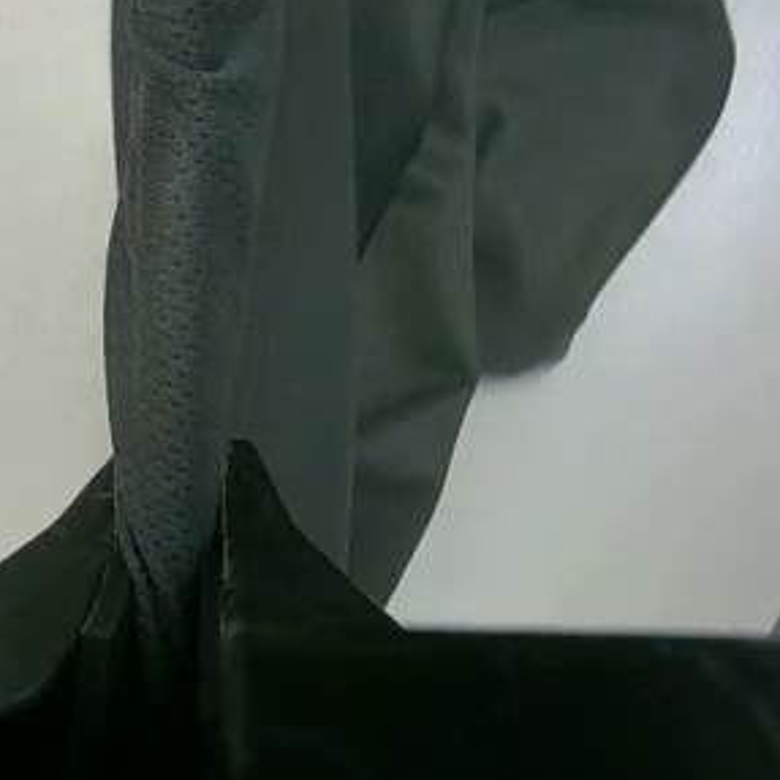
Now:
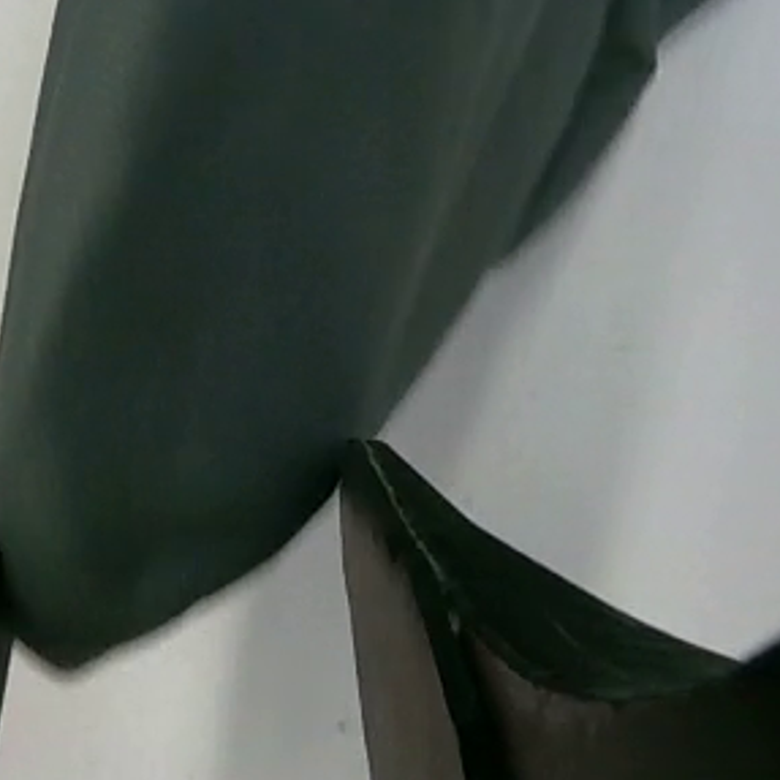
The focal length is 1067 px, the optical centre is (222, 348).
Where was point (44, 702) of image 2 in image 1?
out of view
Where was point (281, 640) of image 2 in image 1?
hidden
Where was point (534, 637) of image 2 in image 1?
on the gripper
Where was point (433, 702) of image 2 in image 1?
on the gripper
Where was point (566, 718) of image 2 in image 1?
on the gripper
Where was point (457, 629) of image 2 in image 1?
on the gripper
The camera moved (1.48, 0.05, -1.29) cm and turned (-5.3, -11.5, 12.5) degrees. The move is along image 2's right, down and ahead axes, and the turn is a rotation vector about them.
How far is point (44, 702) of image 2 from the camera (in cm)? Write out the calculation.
Match in image 1: out of view, so can't triangulate
Depth ≈ 38.8 cm
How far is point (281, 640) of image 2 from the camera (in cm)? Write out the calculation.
Match in image 1: hidden, so can't triangulate
Depth ≈ 36.4 cm
